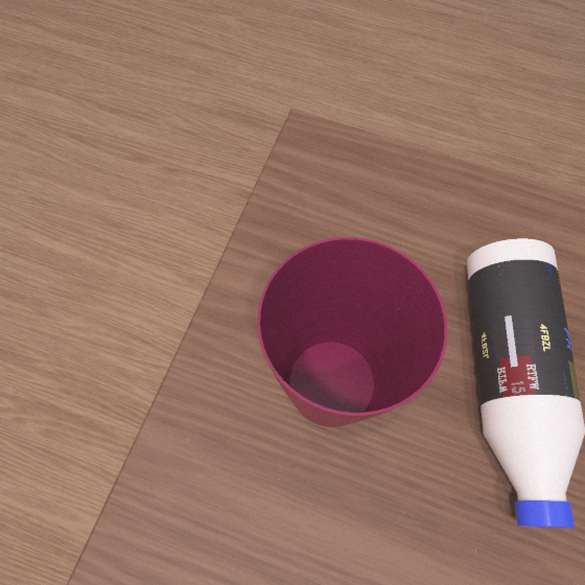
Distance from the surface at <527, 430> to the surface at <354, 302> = 121 mm
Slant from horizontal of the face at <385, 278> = 83°
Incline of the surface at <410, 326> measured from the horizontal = 82°
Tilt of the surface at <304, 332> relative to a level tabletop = 82°
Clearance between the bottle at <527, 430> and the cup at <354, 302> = 59 mm
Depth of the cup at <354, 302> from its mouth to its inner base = 115 mm
